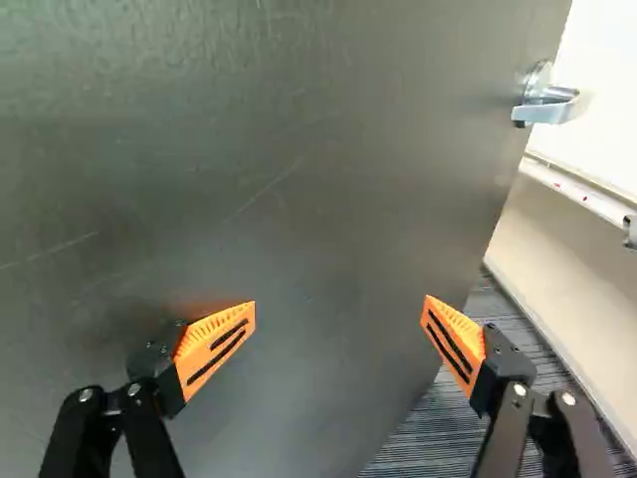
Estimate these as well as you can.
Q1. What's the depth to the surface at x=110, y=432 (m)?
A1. That's 0.097 metres.

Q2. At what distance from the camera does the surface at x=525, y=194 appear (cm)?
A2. It's roughly 121.6 centimetres from the lens.

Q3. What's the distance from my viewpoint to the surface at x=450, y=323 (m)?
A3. Approximately 0.142 metres.

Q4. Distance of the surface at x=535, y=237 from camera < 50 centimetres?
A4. No.

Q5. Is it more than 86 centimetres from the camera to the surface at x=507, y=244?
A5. Yes.

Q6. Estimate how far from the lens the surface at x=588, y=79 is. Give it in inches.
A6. That's 27.8 inches.

